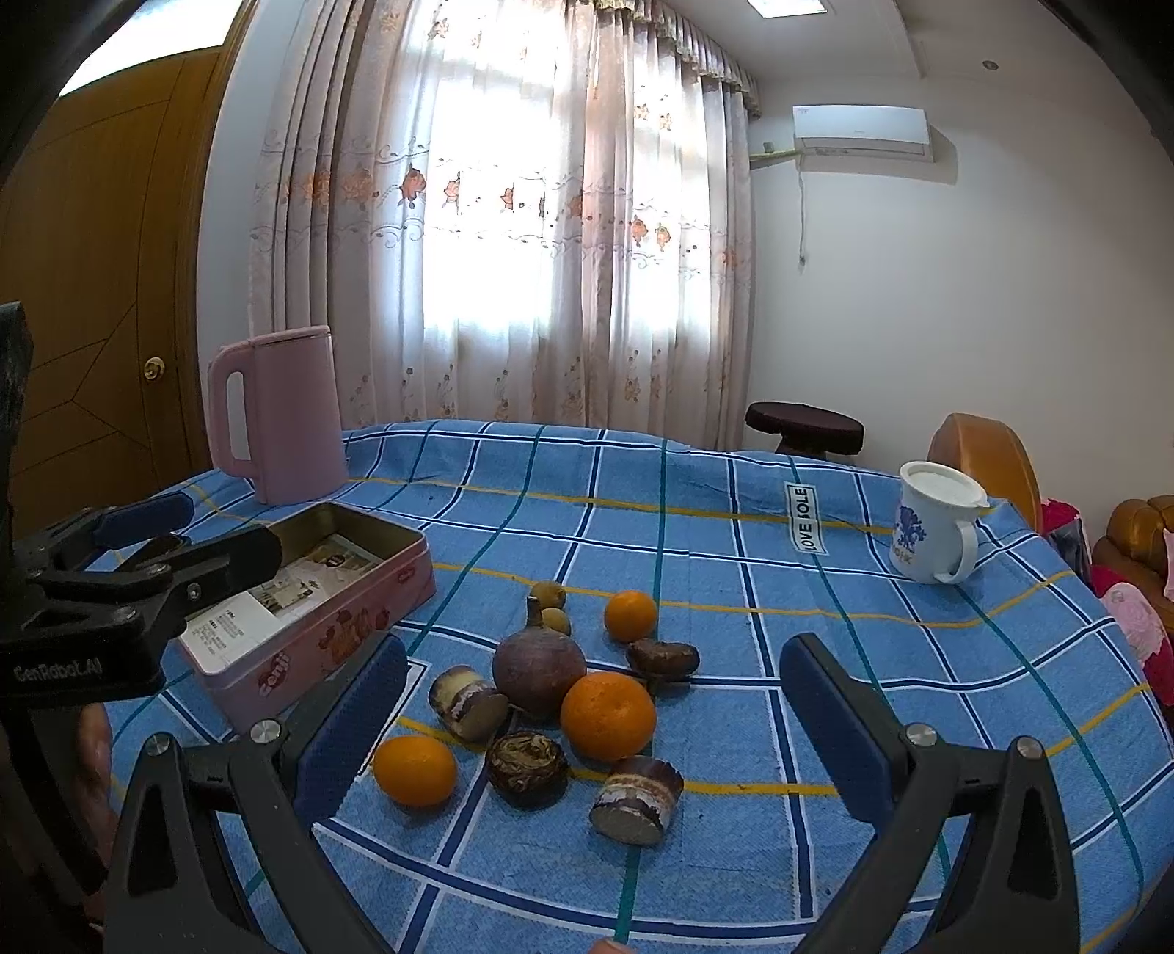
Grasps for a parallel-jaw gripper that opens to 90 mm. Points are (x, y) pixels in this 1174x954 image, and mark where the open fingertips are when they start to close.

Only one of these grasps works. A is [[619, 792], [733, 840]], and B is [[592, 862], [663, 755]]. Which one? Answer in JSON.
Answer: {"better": "B", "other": "finger_hits_object"}

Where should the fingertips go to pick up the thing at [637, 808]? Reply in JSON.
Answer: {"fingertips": [[578, 790], [696, 823]]}

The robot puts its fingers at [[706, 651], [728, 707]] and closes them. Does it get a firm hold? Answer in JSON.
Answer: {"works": false, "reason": "misses"}

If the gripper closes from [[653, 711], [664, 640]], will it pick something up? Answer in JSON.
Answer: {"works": true}

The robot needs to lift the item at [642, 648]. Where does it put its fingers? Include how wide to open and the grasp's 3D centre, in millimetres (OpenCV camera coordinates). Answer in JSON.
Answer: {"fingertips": [[621, 653], [680, 698]], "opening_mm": 50, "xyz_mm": [34, 100, 252]}

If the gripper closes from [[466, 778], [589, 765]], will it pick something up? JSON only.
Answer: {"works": true}

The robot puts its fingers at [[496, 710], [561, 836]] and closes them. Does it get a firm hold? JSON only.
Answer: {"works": false, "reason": "blocked"}

